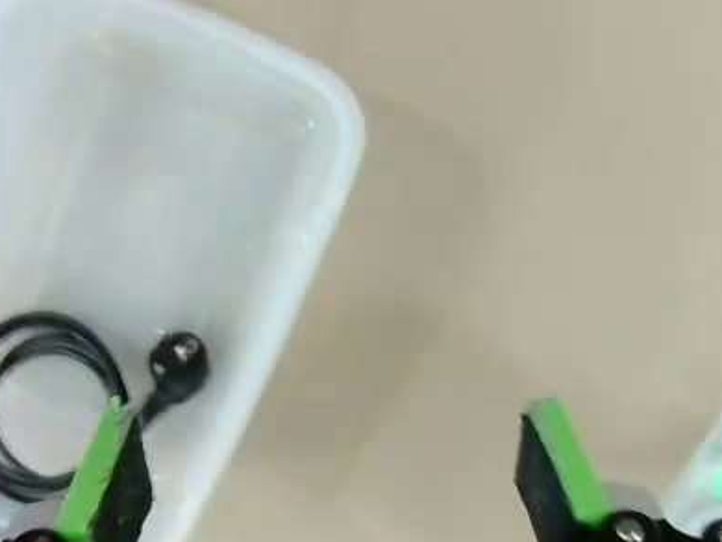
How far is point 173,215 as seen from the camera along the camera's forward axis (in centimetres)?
40.9

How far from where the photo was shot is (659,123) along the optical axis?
0.41m

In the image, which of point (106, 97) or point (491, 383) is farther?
point (491, 383)

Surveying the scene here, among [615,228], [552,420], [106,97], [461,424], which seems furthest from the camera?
[461,424]

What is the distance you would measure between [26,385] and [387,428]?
0.25 m

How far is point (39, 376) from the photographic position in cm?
42.4

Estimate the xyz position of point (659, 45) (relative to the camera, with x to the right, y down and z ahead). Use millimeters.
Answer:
(197, -146, 393)

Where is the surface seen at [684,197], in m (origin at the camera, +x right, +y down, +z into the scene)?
(0.219, -0.048, 0.418)

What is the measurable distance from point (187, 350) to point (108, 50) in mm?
190

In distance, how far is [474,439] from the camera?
459 mm

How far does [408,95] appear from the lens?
40.1 centimetres

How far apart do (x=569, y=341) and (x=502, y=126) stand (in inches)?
5.97

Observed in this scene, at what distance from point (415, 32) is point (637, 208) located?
18.5 cm

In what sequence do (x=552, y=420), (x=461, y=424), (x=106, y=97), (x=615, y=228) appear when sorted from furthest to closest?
1. (x=461, y=424)
2. (x=615, y=228)
3. (x=106, y=97)
4. (x=552, y=420)

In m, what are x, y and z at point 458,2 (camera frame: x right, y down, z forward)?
(0.061, -0.164, 0.387)

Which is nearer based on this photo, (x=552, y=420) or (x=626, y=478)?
(x=552, y=420)

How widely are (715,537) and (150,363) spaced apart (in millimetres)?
349

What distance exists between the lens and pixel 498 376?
0.45 metres

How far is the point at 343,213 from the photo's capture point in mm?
419

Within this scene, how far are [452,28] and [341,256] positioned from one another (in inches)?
6.25

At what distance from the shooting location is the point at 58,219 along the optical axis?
405 millimetres

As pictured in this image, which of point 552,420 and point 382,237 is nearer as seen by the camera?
point 552,420

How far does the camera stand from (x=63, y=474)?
0.42 metres
